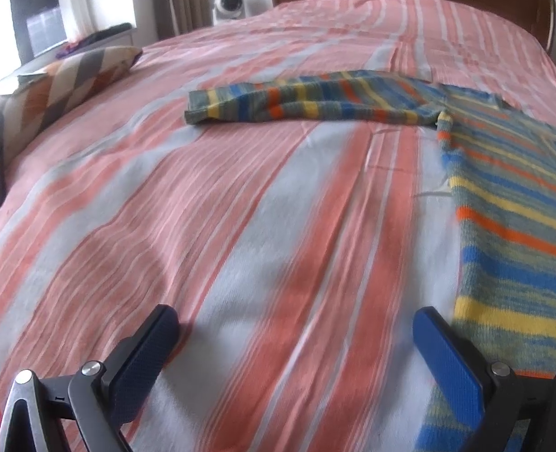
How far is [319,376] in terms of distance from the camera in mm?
89

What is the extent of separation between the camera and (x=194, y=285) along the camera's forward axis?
0.116 meters

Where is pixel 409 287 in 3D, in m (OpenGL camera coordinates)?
(0.056, -0.027, -0.109)

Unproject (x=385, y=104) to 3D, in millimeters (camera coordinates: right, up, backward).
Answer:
(103, 120, -242)

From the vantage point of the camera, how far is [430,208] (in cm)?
14.0

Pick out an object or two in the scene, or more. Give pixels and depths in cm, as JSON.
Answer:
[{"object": "bed", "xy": [251, 224], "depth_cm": 13.8}]

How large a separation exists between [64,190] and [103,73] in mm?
324

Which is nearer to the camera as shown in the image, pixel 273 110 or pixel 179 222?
pixel 179 222

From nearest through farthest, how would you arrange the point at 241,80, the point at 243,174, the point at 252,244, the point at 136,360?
the point at 136,360 → the point at 252,244 → the point at 243,174 → the point at 241,80

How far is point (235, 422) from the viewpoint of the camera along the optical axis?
78 mm

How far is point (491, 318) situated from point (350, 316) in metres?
0.063

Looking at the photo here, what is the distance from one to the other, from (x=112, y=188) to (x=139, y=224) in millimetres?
49

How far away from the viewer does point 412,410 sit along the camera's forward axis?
0.075 meters

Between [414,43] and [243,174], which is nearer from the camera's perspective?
[243,174]

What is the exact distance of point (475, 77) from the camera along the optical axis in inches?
14.75

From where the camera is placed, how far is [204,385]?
0.088m

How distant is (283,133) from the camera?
198 mm

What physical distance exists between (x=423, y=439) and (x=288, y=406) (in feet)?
0.166
